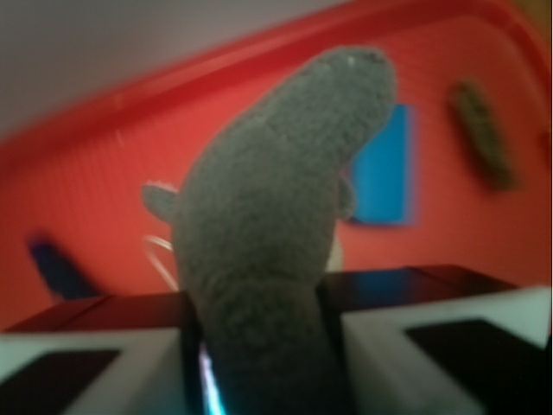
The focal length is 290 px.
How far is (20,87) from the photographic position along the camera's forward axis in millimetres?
167

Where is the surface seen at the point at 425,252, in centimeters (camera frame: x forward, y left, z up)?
(15.1, -8.8, -2.2)

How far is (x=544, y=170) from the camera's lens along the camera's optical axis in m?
0.15

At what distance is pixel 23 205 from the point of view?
0.520 ft

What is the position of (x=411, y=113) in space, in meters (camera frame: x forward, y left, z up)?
(0.159, -0.085, 0.056)

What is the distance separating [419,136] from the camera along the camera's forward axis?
0.517 ft

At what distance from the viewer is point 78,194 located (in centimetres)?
15.8

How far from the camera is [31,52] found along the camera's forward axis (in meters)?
0.17

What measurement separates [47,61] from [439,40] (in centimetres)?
24.6

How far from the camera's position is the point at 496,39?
0.16 meters

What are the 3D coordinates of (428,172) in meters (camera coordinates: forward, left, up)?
(0.156, -0.092, 0.022)

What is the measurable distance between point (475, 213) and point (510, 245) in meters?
0.03

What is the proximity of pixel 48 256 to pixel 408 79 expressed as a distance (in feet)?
0.74

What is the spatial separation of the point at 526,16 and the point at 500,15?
0.85 inches

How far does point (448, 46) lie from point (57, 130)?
24.2 centimetres

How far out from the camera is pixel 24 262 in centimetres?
15.6

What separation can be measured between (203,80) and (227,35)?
3.6cm

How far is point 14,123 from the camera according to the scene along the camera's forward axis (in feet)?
0.54

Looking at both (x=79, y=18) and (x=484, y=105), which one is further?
(x=79, y=18)
